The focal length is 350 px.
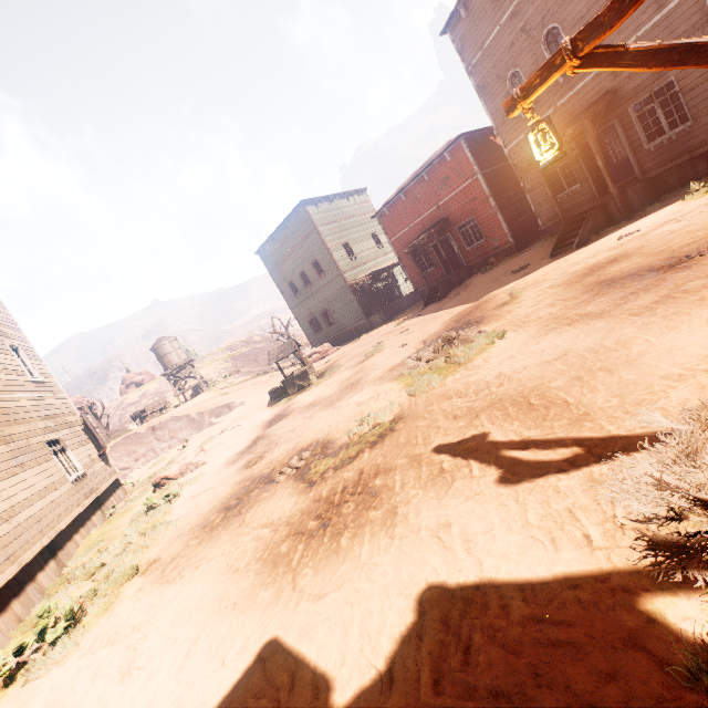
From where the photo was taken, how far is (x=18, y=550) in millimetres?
7578

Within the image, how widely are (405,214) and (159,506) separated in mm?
20937

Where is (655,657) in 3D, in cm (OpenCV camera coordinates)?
(142, 143, 166)

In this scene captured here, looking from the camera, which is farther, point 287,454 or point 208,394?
point 208,394

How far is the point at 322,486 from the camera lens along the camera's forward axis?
5457 mm

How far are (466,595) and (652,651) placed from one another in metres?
1.02

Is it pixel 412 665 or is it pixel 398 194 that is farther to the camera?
pixel 398 194

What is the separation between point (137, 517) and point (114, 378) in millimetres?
77177

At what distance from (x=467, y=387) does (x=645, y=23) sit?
13.4 meters

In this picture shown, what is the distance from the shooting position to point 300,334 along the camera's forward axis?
6194 centimetres

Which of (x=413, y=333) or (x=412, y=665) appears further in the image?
(x=413, y=333)

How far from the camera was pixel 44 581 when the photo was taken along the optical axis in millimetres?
7930

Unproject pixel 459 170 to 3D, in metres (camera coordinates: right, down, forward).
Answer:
(5.77, -10.00, 19.33)

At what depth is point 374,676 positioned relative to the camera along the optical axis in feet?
7.51

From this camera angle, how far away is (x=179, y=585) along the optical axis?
4883 millimetres

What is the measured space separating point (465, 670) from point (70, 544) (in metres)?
11.7

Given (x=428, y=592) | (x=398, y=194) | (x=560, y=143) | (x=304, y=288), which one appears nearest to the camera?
(x=428, y=592)

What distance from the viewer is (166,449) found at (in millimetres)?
20859

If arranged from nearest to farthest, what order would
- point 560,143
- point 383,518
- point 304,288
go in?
point 560,143 < point 383,518 < point 304,288

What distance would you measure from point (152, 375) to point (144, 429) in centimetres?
3783

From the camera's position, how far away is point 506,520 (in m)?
2.90

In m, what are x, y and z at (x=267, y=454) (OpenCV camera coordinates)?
(-2.23, 2.57, 9.09)

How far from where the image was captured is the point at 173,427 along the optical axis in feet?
72.6
